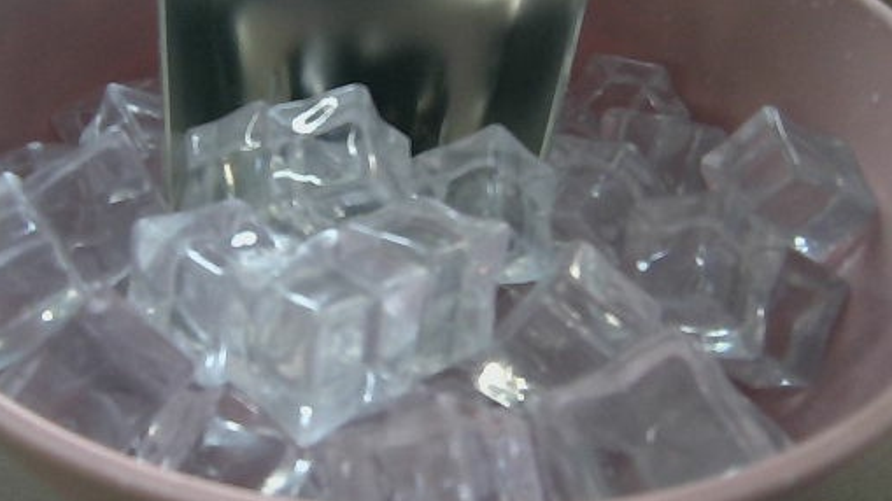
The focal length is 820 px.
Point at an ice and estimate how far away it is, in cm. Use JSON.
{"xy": [798, 174], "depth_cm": 16.8}
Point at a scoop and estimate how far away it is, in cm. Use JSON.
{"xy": [276, 2], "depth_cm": 19.3}
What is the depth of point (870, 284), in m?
0.159
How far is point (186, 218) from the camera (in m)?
0.161
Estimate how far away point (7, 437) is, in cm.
10.4
